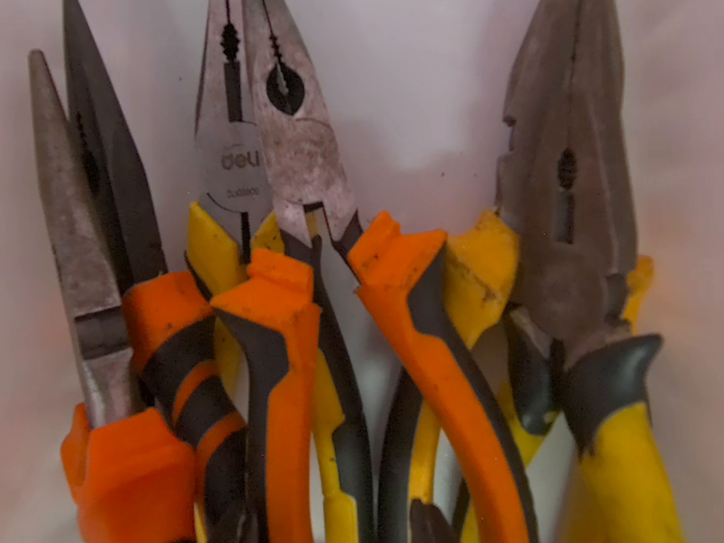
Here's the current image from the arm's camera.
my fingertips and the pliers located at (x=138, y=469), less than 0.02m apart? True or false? False
